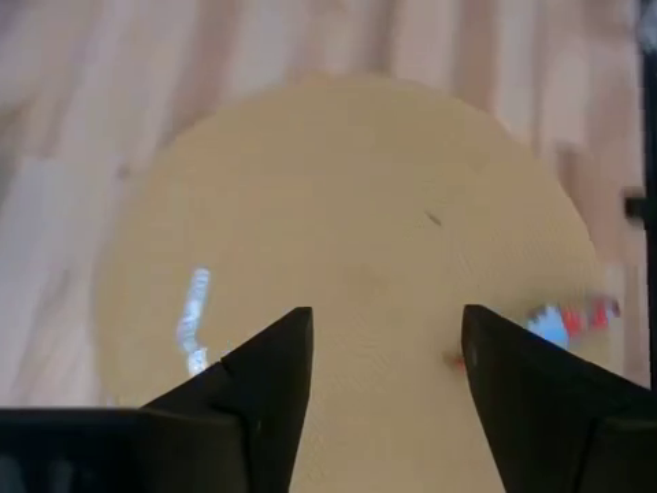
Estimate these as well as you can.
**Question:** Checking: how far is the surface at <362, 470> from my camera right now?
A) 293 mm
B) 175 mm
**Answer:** A) 293 mm

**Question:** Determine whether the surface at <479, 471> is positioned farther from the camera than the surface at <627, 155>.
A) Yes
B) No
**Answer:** B) No

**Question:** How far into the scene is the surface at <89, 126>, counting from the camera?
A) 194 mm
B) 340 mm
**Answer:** B) 340 mm

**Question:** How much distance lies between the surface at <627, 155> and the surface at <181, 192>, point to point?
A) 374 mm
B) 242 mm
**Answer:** A) 374 mm

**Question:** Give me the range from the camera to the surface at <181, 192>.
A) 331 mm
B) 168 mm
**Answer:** A) 331 mm

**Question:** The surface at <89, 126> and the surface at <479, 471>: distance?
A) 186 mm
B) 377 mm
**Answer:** B) 377 mm

